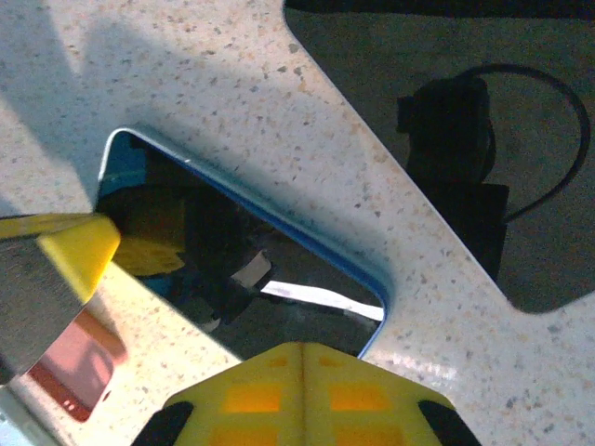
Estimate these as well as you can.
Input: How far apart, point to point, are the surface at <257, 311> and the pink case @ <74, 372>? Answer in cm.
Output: Somewhere around 15.5cm.
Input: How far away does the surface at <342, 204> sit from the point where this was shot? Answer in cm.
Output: Somewhere near 15.0cm.
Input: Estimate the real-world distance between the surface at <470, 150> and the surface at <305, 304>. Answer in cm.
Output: Somewhere around 9.1cm.
